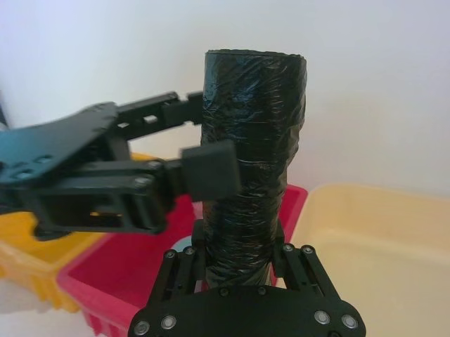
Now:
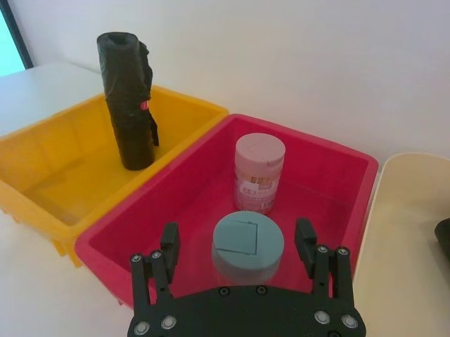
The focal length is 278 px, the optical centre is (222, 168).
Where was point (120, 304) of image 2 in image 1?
[96, 335]
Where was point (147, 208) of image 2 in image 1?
[119, 247]
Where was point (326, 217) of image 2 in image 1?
hidden
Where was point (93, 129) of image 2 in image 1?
hidden
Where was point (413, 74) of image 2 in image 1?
[325, 124]
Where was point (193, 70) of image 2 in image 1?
[160, 137]
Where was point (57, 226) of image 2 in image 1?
[41, 265]
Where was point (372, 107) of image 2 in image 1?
[303, 152]
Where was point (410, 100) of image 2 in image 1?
[329, 144]
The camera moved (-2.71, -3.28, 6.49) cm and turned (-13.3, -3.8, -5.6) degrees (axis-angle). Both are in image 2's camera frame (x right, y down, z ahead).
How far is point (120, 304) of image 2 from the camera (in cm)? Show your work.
Match in image 1: (96, 335)
Lens distortion: small
Corrected for the turn = (96, 335) rotated by (13.3, 3.8, 5.6) degrees = (118, 243)
Parallax in y = 243 - 304 = -61 px
Pixels from centre = 243 - 168 = 75 px
Depth = (focal length * move down - pixels from centre * move ahead) / parallax = (278 * (-3.28) - 75 * 6.49) / (-61) = (-911.84 - 486.75) / (-61) = -1398.59 / (-61) = 22.9 cm
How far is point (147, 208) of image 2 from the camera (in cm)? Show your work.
Match in image 1: (119, 247)
Lens distortion: small
Corrected for the turn = (119, 247) rotated by (13.3, 3.8, 5.6) degrees = (139, 171)
Parallax in y = 171 - 208 = -37 px
Pixels from centre = 171 - 168 = 3 px
Depth = (focal length * move down - pixels from centre * move ahead) / parallax = (278 * (-3.28) - 3 * 6.49) / (-37) = (-911.84 - 19.47) / (-37) = -931.31 / (-37) = 25.2 cm
